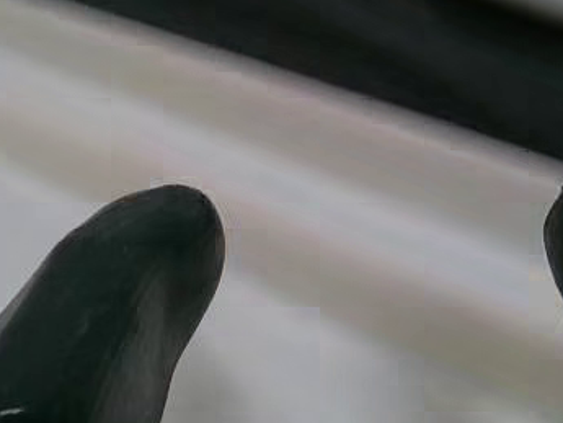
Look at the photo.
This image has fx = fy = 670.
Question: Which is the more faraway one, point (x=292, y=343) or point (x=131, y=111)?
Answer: point (x=131, y=111)

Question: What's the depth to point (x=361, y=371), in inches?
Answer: approximately 6in

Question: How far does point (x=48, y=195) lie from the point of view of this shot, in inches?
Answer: approximately 8in

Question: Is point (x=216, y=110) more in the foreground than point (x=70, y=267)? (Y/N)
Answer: N

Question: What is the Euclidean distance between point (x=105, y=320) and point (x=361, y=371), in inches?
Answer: approximately 3in

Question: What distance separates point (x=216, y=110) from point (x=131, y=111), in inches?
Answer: approximately 1in

